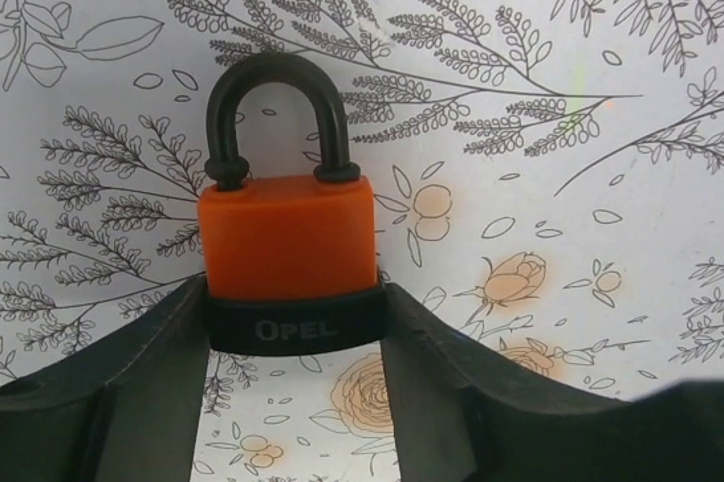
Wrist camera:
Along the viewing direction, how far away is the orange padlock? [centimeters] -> 12.3
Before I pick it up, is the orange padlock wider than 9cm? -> No
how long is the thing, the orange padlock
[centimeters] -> 7.2
